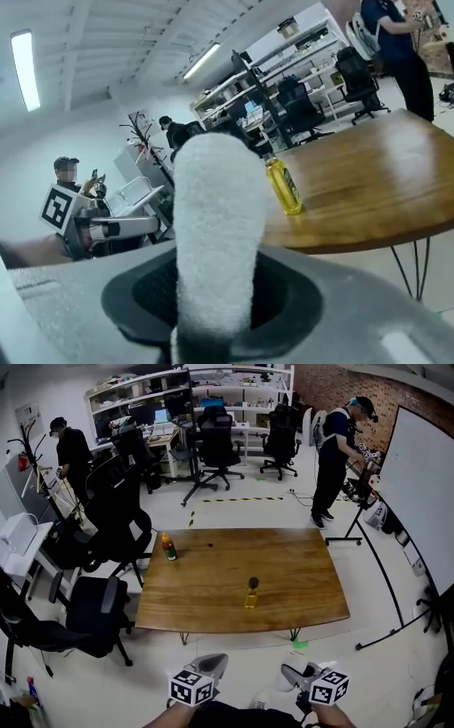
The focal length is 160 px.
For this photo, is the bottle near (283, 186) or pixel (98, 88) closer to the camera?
bottle near (283, 186)
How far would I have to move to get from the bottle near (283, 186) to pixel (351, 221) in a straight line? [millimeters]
173
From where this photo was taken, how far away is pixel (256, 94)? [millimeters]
3109
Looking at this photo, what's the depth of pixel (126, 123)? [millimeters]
2638
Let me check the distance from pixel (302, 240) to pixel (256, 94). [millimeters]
3448
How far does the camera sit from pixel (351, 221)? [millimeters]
293
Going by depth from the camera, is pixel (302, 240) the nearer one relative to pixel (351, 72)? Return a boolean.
True
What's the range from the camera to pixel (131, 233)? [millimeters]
204
